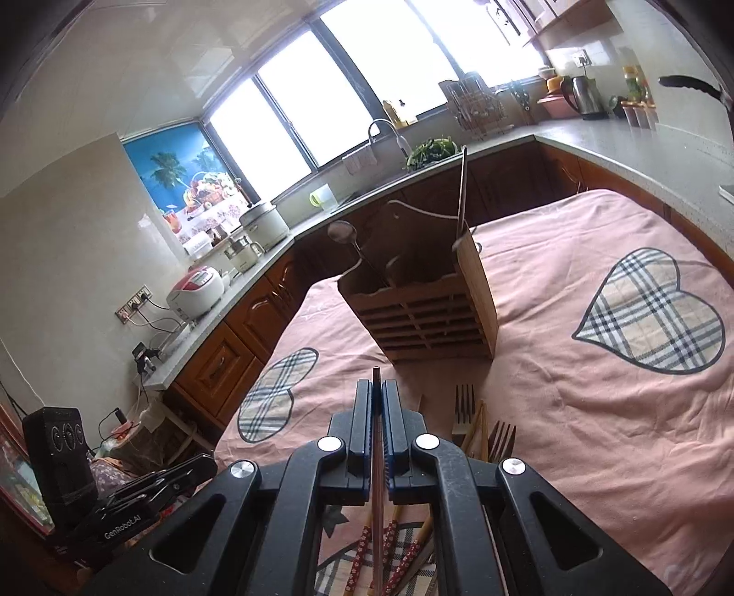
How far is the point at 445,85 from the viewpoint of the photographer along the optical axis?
1189 millimetres

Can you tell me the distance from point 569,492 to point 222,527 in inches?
8.70

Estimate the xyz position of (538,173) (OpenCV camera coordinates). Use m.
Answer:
(0.747, -0.638, 1.002)

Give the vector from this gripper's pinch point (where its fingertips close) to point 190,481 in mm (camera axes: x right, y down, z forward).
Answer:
(-131, 83, 14)

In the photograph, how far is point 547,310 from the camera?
295 millimetres

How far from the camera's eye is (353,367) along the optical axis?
1.330 ft

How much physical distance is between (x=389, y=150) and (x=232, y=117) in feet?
4.977

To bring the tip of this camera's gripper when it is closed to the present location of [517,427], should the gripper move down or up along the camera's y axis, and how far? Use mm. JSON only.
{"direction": "down", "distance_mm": 64}

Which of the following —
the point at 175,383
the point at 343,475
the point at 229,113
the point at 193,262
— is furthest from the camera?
the point at 229,113

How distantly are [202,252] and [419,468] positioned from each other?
6.502 feet

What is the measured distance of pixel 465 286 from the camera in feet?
0.808

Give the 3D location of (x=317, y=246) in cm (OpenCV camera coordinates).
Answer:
(-32.6, -39.7, 159.7)

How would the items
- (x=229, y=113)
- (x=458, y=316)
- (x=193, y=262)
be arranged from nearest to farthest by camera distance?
(x=458, y=316), (x=193, y=262), (x=229, y=113)

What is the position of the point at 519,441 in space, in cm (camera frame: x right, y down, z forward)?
(12.6, 11.0, 20.3)

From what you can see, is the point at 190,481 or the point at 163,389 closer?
the point at 190,481

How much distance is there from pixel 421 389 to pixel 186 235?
2.027 m

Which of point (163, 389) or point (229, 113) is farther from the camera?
point (229, 113)

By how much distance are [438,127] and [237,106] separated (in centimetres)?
172.5

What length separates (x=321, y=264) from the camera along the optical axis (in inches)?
65.82

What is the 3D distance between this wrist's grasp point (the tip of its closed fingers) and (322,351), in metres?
0.371

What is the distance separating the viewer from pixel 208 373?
0.982 metres

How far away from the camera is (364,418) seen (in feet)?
0.293

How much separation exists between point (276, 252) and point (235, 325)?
509 millimetres

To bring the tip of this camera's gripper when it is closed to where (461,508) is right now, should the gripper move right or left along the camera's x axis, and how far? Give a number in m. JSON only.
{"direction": "right", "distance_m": 0.019}

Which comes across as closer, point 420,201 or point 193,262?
point 420,201

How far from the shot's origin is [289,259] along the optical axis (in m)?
1.544

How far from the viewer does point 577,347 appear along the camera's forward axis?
0.771 ft
